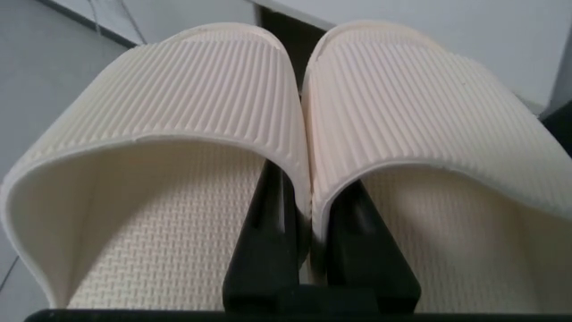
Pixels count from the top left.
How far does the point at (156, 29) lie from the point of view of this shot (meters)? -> 0.717m.
